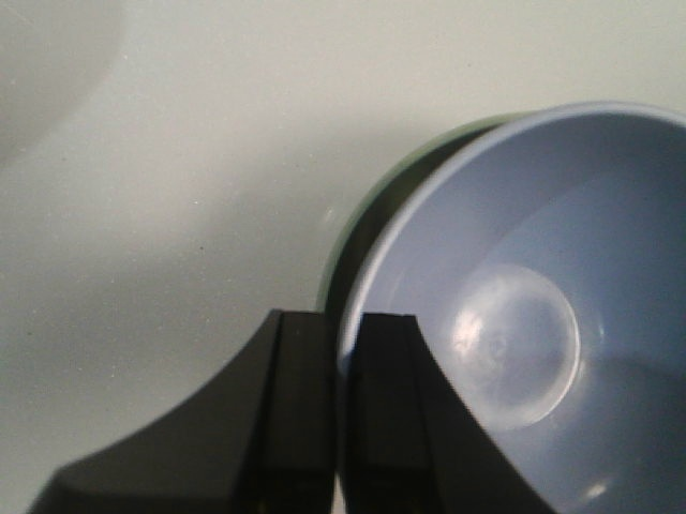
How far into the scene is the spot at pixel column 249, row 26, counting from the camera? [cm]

20.5 cm

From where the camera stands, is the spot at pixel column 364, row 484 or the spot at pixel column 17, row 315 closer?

the spot at pixel column 364, row 484

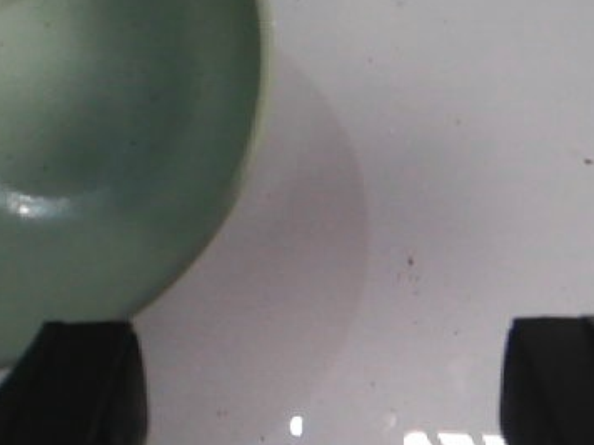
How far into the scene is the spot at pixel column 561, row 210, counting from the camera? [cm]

24.0 cm

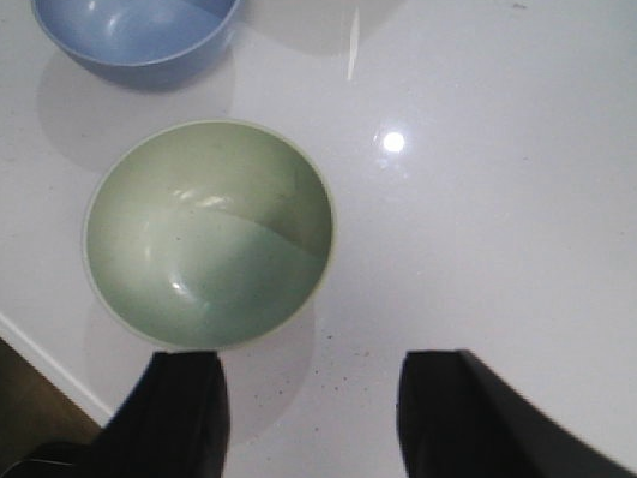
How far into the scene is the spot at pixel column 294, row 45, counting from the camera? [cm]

42.7 cm

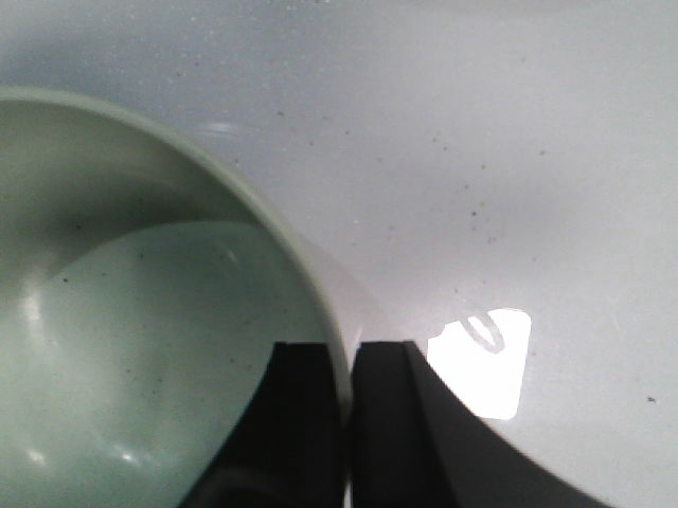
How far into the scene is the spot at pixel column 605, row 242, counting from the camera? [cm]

16.0 cm

